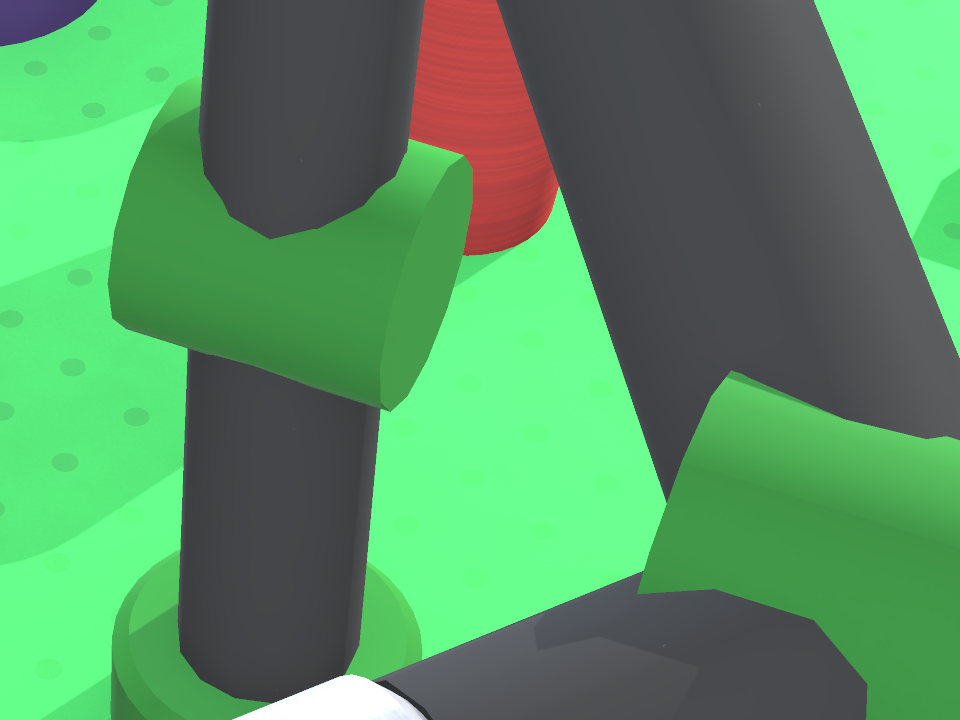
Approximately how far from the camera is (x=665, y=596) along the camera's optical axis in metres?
0.440

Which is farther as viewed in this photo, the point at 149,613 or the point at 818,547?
the point at 149,613

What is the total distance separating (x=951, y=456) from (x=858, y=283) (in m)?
0.031

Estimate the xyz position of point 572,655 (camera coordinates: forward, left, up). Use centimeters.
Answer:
(43.1, -1.1, -3.6)

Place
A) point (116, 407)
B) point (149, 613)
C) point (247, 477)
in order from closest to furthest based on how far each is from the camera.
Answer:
point (247, 477), point (149, 613), point (116, 407)

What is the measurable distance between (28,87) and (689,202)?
23.33 inches

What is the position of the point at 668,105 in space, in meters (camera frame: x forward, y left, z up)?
(0.492, -0.026, 0.035)

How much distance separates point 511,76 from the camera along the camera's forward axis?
957 mm

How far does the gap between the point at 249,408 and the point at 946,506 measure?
0.347 metres

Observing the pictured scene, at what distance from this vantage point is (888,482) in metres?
0.446

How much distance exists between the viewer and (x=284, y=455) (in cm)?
78.3

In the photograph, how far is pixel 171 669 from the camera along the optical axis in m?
0.846

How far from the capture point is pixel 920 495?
445mm

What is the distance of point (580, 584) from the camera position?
925mm

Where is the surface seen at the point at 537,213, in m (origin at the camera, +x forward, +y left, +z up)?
(1.013, -0.016, 0.042)

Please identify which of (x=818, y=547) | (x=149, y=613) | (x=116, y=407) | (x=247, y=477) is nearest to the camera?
(x=818, y=547)

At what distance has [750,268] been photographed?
47.4 cm

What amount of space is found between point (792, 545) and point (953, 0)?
2.295ft

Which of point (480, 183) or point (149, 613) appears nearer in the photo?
point (149, 613)

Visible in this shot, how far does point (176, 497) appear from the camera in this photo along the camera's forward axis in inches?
36.80

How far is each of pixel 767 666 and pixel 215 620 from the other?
0.406m

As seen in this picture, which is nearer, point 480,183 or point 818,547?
point 818,547

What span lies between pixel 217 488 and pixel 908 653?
379 millimetres
